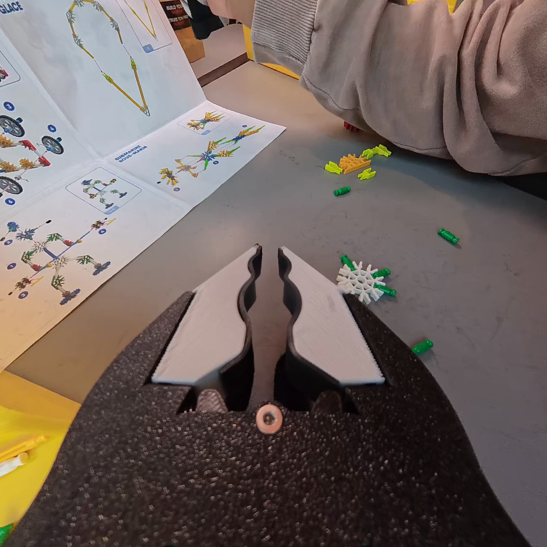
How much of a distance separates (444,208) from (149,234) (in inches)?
11.77

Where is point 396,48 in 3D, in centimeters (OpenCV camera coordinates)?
(11.4, -20.9, 21.3)

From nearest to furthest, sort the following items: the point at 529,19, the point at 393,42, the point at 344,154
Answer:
1. the point at 529,19
2. the point at 393,42
3. the point at 344,154

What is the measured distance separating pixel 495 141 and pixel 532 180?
68 millimetres

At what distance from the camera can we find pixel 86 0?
0.233 meters

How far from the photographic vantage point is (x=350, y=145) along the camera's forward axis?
0.299m

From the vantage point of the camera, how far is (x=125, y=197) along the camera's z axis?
9.77 inches

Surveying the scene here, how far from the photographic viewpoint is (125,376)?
0.211 ft

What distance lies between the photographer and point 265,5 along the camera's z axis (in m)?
0.219

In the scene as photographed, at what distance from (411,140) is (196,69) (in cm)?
41.4

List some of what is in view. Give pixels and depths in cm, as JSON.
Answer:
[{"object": "white snowflake connector", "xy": [359, 281], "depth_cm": 19.4}, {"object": "grey sleeve", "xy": [429, 83], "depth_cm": 21.8}]

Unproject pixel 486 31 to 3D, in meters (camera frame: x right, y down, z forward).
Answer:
(0.177, -0.202, 0.191)

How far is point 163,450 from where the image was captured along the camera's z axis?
47mm

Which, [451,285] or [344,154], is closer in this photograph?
[451,285]

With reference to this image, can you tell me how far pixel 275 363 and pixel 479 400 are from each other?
0.133 meters

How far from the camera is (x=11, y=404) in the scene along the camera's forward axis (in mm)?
72

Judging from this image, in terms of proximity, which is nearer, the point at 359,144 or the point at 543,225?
the point at 543,225

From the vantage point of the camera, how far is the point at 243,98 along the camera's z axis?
368mm
